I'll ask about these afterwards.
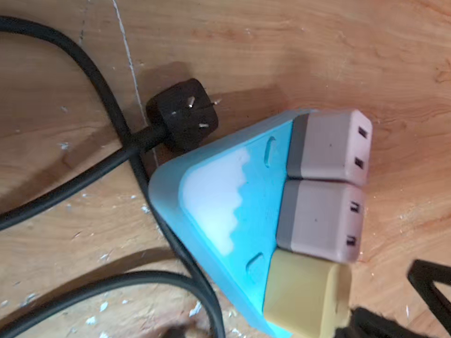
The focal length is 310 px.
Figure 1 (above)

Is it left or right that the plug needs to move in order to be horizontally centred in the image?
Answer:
left
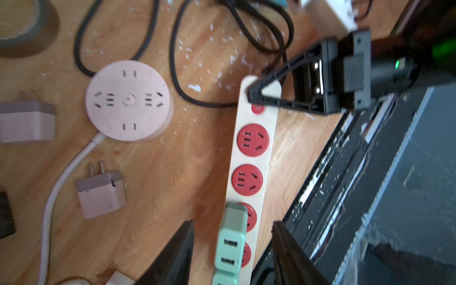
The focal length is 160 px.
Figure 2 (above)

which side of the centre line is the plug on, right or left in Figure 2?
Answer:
left
